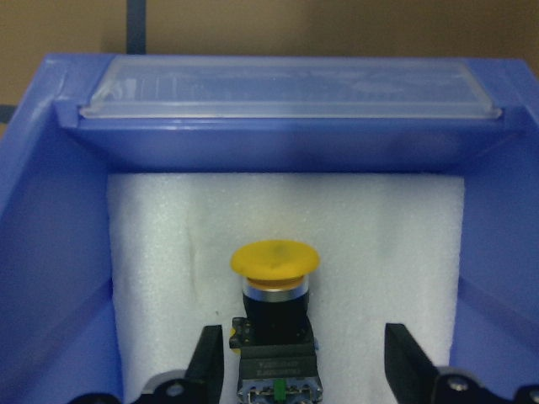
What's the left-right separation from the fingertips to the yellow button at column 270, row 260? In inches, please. left by 0.5in
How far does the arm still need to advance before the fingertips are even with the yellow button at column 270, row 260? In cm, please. about 0.7cm
